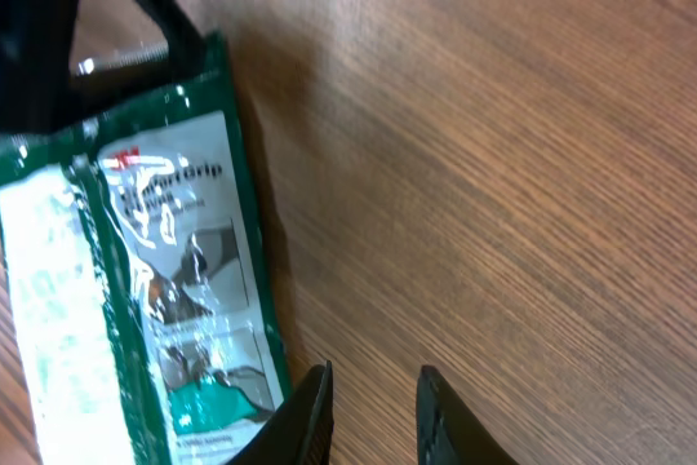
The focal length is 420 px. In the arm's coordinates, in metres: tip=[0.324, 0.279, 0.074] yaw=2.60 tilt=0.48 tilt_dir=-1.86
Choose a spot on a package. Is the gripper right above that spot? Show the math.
Package: pixel (147, 324)
Where the gripper would land: (401, 319)
Error right in the image ≈ -0.111 m
Error up in the image ≈ -0.004 m
Image right, in the arm's axes = (cos(yaw), sin(yaw)) = (cos(2.60), sin(2.60)) = (-0.857, 0.516)
Image up, in the arm's axes = (-sin(yaw), cos(yaw)) = (-0.516, -0.857)
Move = error right × image right + error up × image up = -0.111 × (-0.857, 0.516) + (-0.004) × (-0.516, -0.857) = (0.097, -0.054) m
Target = tip + move = (0.324, 0.279) + (0.097, -0.054) = (0.421, 0.225) m
Distance to move = √(0.097² + (-0.054)²) = 0.111 m
Lined up (within 0.02 m)? 0.111 ≥ 0.02, so no
